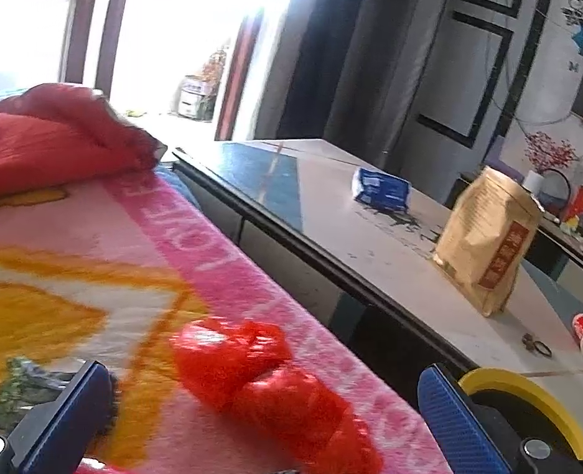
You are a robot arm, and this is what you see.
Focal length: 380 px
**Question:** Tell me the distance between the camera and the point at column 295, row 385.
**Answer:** ~201 mm

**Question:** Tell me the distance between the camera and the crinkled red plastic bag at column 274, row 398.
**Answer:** ~192 mm

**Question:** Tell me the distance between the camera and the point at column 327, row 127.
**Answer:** ~2126 mm

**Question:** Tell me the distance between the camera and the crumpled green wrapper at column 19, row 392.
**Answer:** ~160 mm

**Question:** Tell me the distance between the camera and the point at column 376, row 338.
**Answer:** ~669 mm

